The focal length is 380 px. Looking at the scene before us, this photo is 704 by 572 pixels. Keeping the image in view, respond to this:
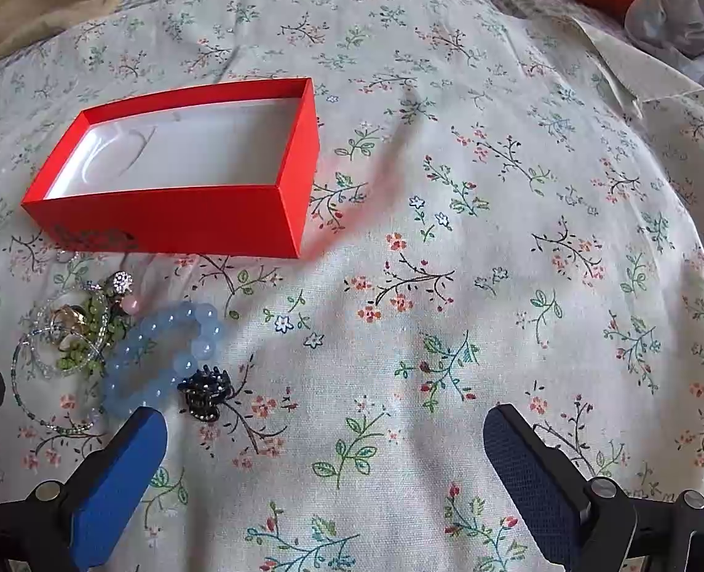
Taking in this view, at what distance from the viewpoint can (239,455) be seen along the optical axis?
0.15m

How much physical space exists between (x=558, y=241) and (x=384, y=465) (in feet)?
0.56

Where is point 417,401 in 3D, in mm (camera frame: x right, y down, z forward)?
(31, 54, 171)

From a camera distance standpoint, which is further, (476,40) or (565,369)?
(476,40)

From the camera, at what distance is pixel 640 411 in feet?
0.53

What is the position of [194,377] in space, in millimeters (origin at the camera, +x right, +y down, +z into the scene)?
(-72, 42, 160)

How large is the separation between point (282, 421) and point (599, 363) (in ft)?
0.57

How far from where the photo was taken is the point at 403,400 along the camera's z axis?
0.17 metres

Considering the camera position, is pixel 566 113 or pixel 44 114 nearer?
pixel 566 113

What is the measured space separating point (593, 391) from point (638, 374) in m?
0.04

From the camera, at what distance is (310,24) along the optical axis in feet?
1.16

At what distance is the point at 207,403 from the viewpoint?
0.16 metres

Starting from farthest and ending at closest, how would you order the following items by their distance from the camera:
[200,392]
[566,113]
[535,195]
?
[566,113] > [535,195] > [200,392]

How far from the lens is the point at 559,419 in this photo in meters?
0.16

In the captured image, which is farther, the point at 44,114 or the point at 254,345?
the point at 44,114

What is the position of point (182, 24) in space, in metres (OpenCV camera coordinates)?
(-0.195, -0.317, 0.341)

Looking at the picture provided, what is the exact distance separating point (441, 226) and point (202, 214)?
133 mm

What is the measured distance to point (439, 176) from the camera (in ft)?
0.76

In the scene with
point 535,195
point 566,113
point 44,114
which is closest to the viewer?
point 535,195

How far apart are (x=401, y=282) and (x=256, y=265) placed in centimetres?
7.8

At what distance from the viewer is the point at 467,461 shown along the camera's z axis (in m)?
0.15

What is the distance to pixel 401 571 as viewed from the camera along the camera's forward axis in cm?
12.7

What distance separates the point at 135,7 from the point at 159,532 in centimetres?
58.0
